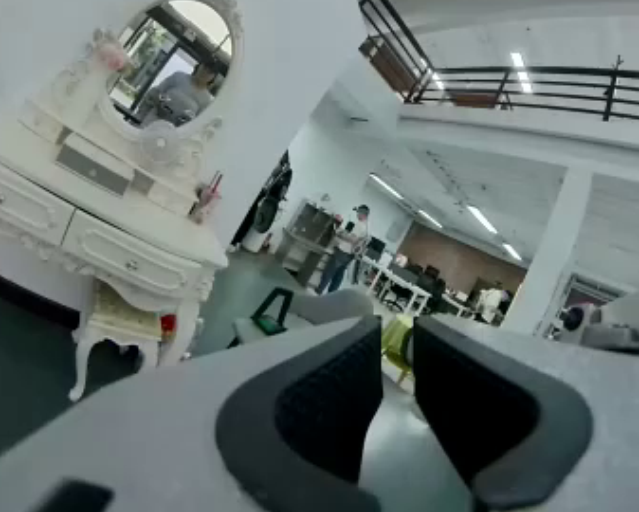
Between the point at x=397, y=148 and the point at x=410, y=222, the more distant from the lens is the point at x=410, y=222.
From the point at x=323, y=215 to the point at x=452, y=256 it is 2.75 m.
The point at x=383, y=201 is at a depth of 5.30 m.
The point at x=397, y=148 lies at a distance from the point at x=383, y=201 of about 1.24 m.
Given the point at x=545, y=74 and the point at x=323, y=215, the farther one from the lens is the point at x=323, y=215.
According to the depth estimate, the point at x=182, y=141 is 1.13 m from the camera.
